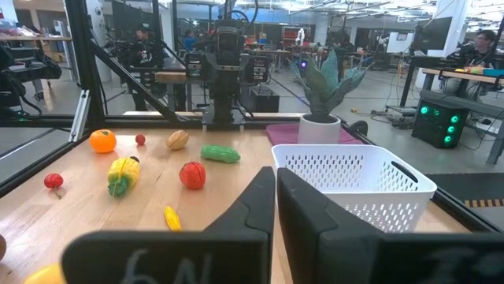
How far is the yellow toy pineapple @ <123, 176> from the end of the gripper fingers? Roughly is fine. Don't use digits.
thirty-nine centimetres
